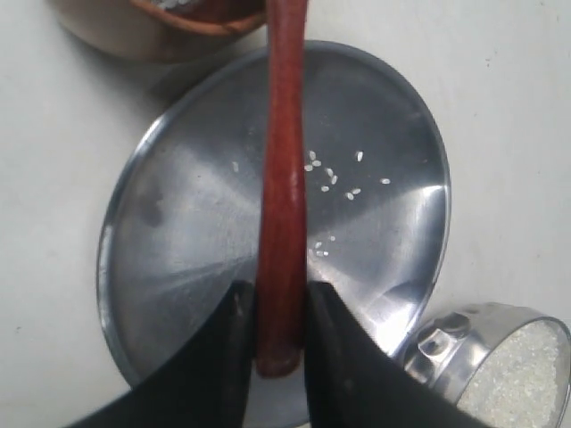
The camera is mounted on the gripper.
Which is nearer to us in this shot, pixel <525, 70> or pixel <359, 154>?
[A] pixel <359, 154>
[B] pixel <525, 70>
=> [A]
Depth estimate for pixel <369, 69>, please.
[A] 4 in
[B] 9 in
=> [B]
how far away is pixel <500, 360> from the camera in this shot
[A] 5 in
[B] 10 in
=> [B]
Which lies at the greater depth: pixel <215, 57> or pixel <344, 199>?
[A] pixel <344, 199>
[B] pixel <215, 57>
=> [A]
How far is pixel <106, 89> from where the picture was taken?
[A] 4 in
[B] 7 in
=> [B]
Let me check the distance from pixel <369, 69> to pixel <344, 199>.
[A] 6 in
[B] 1 in
[C] 3 in
=> [C]
Can you measure pixel <106, 89> to pixel <525, 70>?
[A] 46 in
[B] 11 in
[C] 23 in
[D] 96 in
=> [B]
